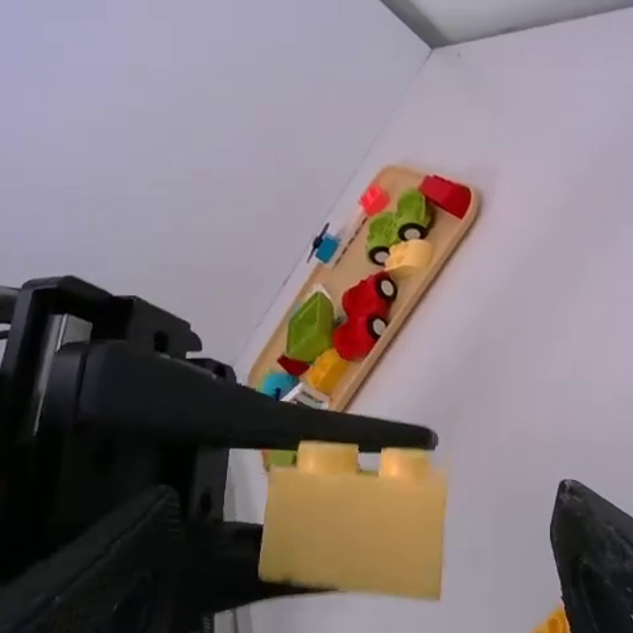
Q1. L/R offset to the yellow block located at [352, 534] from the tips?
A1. 0.1 in to the left

